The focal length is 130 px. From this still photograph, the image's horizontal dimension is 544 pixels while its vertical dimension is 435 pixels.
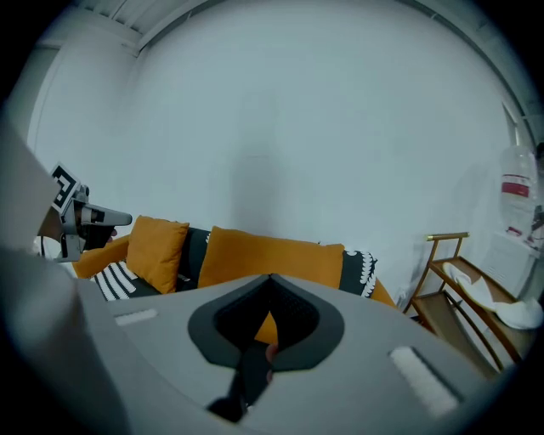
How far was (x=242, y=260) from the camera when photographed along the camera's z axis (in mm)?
428

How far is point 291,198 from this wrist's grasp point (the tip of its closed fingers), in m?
0.435

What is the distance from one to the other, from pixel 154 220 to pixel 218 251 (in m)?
0.545

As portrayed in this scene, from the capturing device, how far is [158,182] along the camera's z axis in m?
0.691

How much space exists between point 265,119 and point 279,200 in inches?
13.85

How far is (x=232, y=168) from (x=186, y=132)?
382 mm

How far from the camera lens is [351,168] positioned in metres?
0.437

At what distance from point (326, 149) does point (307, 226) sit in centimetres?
31.7

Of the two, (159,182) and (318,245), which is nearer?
(318,245)

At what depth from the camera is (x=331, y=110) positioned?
1.312 feet

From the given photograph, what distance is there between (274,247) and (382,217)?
46.7cm

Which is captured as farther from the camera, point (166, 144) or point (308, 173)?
point (166, 144)

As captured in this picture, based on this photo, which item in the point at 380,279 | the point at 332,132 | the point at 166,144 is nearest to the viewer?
the point at 332,132

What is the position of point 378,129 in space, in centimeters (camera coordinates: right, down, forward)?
(42.4, -33.2, 37.0)

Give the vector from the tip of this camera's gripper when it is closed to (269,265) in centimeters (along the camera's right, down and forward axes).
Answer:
(-0.3, 12.4, 30.5)

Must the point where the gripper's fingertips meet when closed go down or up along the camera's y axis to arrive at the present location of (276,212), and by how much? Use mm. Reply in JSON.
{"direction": "up", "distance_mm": 53}

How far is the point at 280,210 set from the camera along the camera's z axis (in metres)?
0.538

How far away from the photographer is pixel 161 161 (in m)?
0.652

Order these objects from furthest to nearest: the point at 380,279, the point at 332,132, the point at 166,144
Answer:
the point at 166,144
the point at 380,279
the point at 332,132

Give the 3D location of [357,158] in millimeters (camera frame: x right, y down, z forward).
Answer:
(330, -210, 422)

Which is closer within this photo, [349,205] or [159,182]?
[349,205]

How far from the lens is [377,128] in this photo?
37.0 centimetres

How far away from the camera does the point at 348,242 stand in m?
0.499

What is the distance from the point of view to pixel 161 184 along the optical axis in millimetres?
685

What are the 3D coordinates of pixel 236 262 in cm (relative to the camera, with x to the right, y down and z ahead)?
(-12.4, 17.7, 42.5)

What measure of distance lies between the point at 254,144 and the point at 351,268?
2.144 ft

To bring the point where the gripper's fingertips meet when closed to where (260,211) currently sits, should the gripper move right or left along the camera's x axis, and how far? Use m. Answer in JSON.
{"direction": "left", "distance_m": 0.044}
